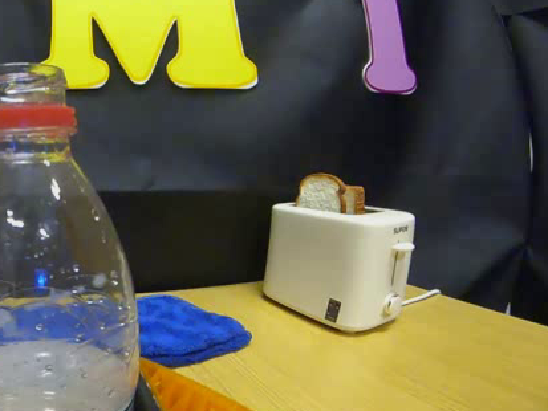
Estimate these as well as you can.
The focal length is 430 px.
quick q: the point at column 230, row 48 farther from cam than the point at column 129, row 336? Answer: Yes
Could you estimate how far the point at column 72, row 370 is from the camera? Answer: About 0.080 m
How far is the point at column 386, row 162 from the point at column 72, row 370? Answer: About 0.733 m
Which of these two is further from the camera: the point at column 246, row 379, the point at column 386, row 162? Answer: The point at column 386, row 162
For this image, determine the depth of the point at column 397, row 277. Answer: About 0.494 m
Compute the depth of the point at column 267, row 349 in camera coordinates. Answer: About 0.424 m
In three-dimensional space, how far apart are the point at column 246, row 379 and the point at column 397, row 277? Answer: About 0.232 m
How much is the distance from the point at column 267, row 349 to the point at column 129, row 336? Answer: About 0.352 m
